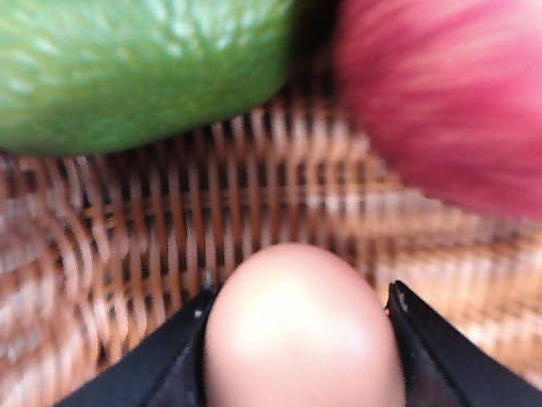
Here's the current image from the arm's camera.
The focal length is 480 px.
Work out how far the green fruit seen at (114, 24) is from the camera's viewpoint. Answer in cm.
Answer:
Maybe 8 cm.
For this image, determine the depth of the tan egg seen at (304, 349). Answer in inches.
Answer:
It's 4 in away.
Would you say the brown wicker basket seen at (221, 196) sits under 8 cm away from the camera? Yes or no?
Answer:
no
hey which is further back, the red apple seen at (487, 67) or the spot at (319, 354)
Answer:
The spot at (319, 354) is more distant.
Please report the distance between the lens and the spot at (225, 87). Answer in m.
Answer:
The depth is 0.09 m.
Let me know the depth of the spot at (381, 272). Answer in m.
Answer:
That's 0.14 m.
